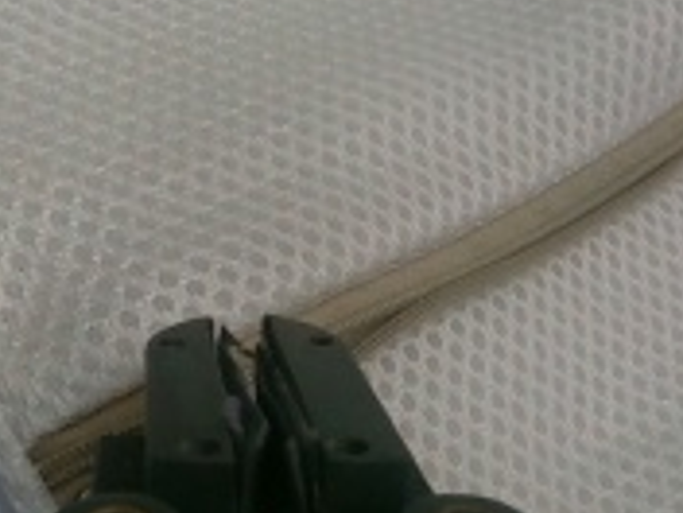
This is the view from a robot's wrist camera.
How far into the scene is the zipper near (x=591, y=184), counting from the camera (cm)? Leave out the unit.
16.2
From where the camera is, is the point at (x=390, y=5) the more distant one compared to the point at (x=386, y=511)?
yes
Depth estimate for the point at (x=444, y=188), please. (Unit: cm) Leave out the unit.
14.7
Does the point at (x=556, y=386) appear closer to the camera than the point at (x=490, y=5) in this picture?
yes
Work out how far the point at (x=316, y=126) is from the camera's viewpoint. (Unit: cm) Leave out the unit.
14.3
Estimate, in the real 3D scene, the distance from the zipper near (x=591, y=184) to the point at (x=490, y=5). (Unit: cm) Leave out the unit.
3.8
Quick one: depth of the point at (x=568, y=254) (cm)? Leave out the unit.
15.4
